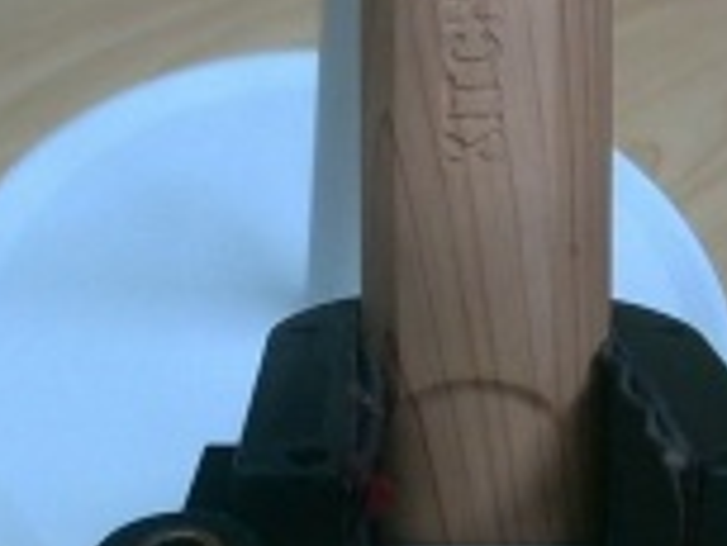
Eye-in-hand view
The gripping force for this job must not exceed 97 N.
1. I'd like to know which is nearer the camera: the surface at x=7, y=49 or the surface at x=539, y=467.
The surface at x=539, y=467
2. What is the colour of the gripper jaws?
Black
3. Which is further into the scene, the surface at x=282, y=197 or the surface at x=415, y=334?
The surface at x=282, y=197
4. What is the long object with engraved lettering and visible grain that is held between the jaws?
A wooden handle
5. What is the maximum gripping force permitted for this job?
The maximum permitted gripping force is 97 N.
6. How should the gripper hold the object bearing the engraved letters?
Firmly, but without crushing it
7. Distance, the wooden handle @ x=491, y=144 to the surface at x=282, y=197? A rough figure will do.
20 centimetres
